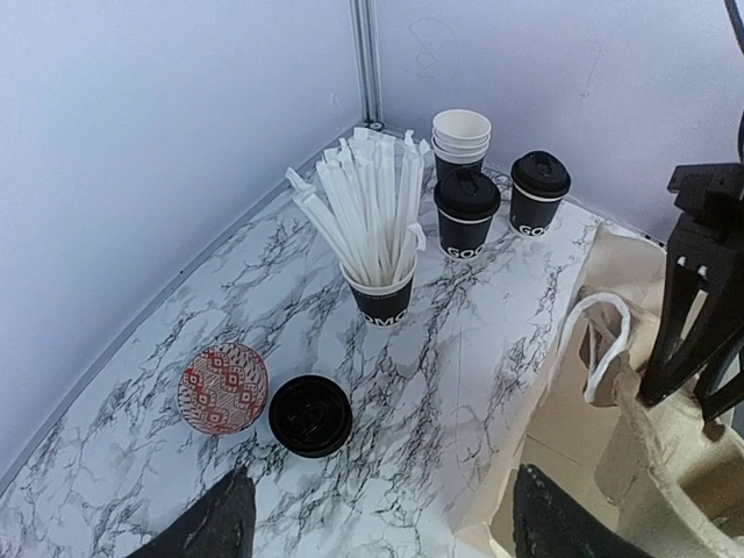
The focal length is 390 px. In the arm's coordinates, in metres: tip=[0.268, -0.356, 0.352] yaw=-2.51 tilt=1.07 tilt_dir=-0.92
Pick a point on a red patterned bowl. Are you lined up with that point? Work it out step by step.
Red patterned bowl: pixel (223, 386)
Going straight down, the gripper lands at: (400, 527)
Gap right in the image ≈ -0.220 m
Gap up in the image ≈ 0.166 m
Image right, in the arm's axes = (cos(yaw), sin(yaw)) = (cos(-2.51), sin(-2.51)) = (-0.807, -0.590)
Image up, in the arm's axes = (-sin(yaw), cos(yaw)) = (0.590, -0.807)
Move = gap right × image right + gap up × image up = -0.220 × (-0.807, -0.590) + 0.166 × (0.590, -0.807) = (0.275, -0.004) m
Goal = tip + move = (0.268, -0.356) + (0.275, -0.004) = (0.543, -0.360) m
Length of the move = √(0.275² + (-0.004)²) = 0.275 m
Lined up (within 0.02 m)? 0.275 ≥ 0.02, so no
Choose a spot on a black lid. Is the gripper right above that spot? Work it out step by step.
Black lid: pixel (308, 409)
Going straight down, the gripper lands at: (400, 527)
Gap right in the image ≈ -0.099 m
Gap up in the image ≈ 0.131 m
Image right, in the arm's axes = (cos(yaw), sin(yaw)) = (cos(-2.51), sin(-2.51)) = (-0.807, -0.590)
Image up, in the arm's axes = (-sin(yaw), cos(yaw)) = (0.590, -0.807)
Move = gap right × image right + gap up × image up = -0.099 × (-0.807, -0.590) + 0.131 × (0.590, -0.807) = (0.157, -0.047) m
Goal = tip + move = (0.268, -0.356) + (0.157, -0.047) = (0.425, -0.403) m
Length of the move = √(0.157² + (-0.047)²) = 0.164 m
Lined up (within 0.02 m)? 0.164 ≥ 0.02, so no
